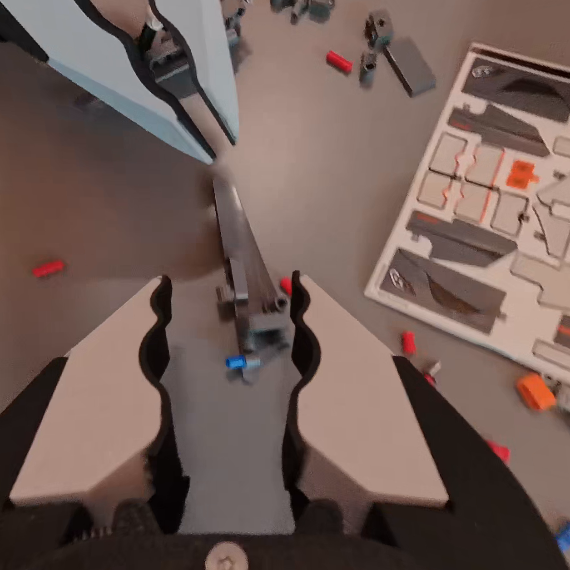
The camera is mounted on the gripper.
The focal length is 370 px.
When you look at this photo, can you tell me which of the two, pixel (369, 0) or pixel (103, 224), is positioned farther away from the camera that took it?
pixel (369, 0)
When you look at this photo, can you tell me which of the two, pixel (42, 223) or pixel (107, 368), is positioned farther away from the camera that took it?
pixel (42, 223)
When you look at this photo, can you tell me which of the two, pixel (124, 166) or pixel (381, 446), is positioned farther away from the camera that took it?
pixel (124, 166)
distance from camera to pixel (527, 366) (metres)? Number only.
0.194
Could you tell me how far apart pixel (369, 0) and pixel (527, 366) really are (metres)? Number only.
0.222
